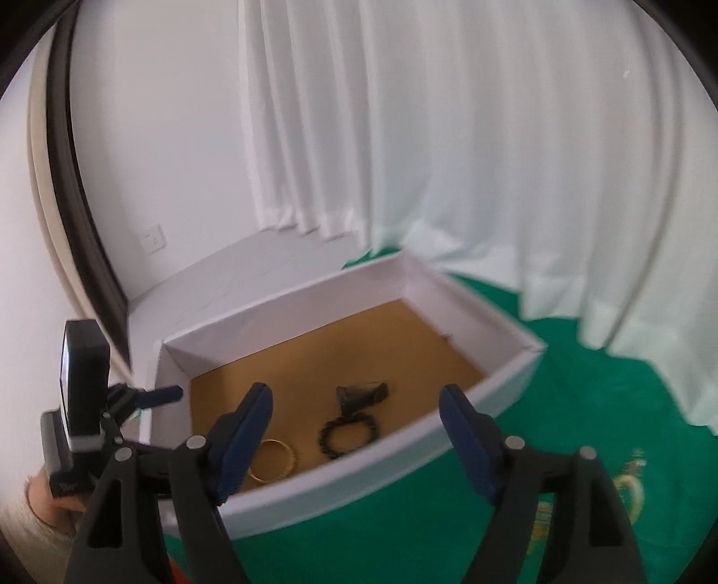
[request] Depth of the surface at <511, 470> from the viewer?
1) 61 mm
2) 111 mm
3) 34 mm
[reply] 1
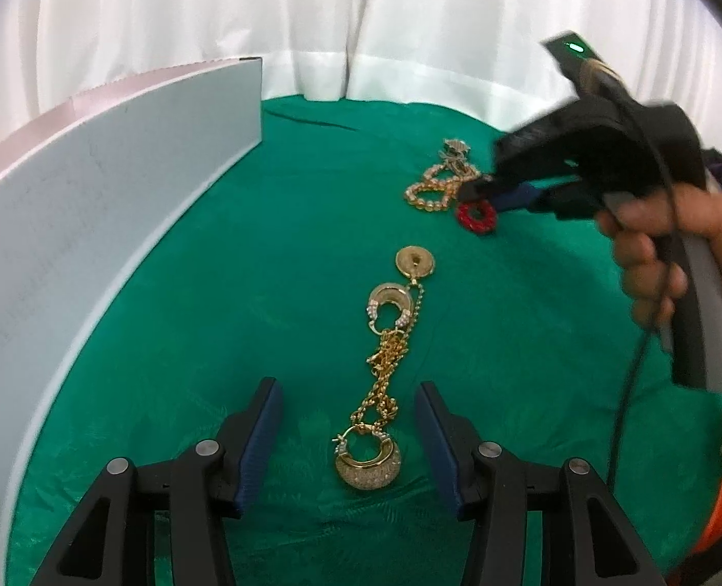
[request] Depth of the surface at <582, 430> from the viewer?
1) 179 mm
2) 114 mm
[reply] 2
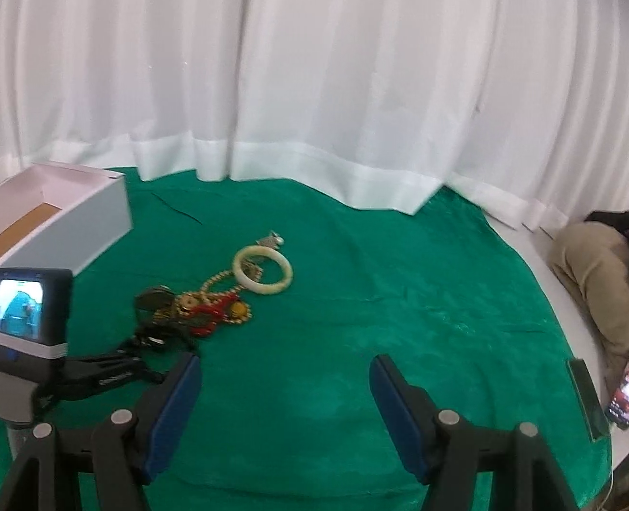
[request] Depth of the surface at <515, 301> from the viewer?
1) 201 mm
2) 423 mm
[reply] 2
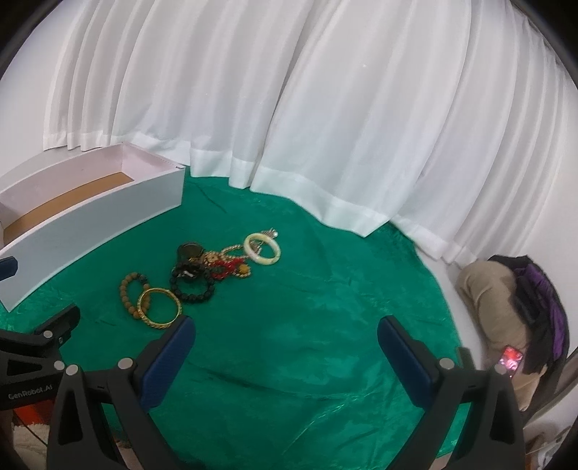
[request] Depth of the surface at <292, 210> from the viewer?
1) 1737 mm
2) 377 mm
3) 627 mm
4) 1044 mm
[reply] 3
